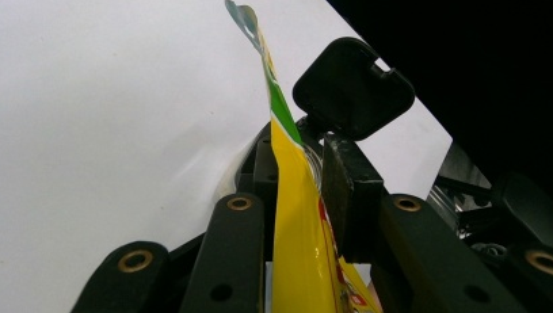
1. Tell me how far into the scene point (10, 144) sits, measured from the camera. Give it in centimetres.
22.3
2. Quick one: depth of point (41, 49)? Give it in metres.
0.255
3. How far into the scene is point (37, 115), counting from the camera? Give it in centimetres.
23.7
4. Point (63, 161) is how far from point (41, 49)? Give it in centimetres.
10.6
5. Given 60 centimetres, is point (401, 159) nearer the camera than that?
Yes.
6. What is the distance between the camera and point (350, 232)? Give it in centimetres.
8.1
